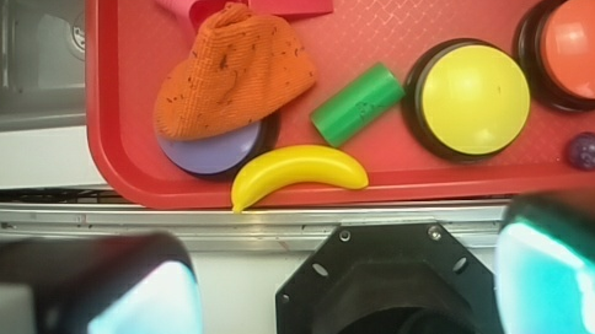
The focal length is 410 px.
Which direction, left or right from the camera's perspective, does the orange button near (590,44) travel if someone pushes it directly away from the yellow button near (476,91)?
right
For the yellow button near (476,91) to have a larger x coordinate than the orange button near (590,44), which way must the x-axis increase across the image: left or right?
left
